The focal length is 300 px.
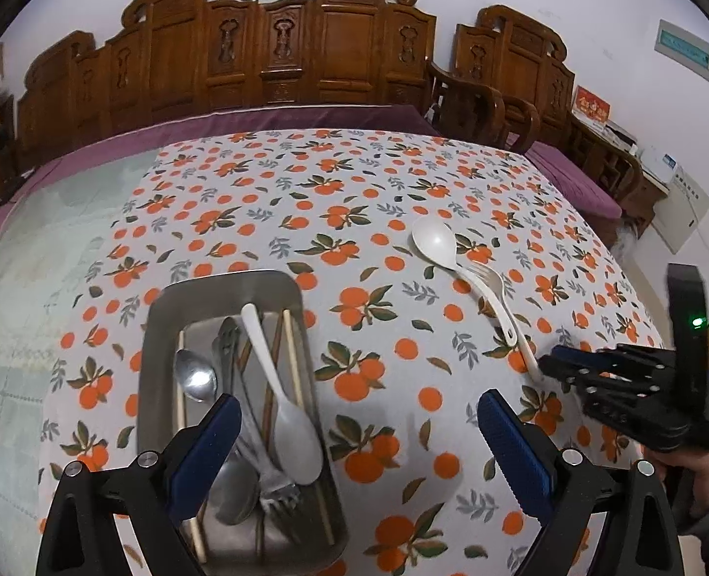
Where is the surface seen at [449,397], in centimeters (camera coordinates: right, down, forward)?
(8.0, 9.0, 23.1)

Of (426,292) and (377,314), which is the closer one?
(377,314)

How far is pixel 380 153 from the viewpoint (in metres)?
0.504

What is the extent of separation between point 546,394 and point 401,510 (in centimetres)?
17.8

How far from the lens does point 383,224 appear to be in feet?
1.201

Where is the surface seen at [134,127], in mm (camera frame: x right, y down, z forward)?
(-938, -710, 900)

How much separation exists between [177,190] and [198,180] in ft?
0.124

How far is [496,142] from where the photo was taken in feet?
2.251

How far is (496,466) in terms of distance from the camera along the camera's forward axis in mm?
193

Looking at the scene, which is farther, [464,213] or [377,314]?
[464,213]

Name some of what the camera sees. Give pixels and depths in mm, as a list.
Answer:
- metal tray (164,330): 210 mm
- tablecloth (390,212): 386 mm

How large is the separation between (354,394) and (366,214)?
0.759ft

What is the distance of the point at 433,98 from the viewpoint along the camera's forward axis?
97.8 cm

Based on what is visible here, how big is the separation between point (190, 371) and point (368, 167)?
395 mm

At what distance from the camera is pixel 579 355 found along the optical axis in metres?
0.204

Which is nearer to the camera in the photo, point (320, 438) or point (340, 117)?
point (320, 438)

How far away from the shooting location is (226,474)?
168mm

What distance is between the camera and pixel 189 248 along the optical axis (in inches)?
12.26
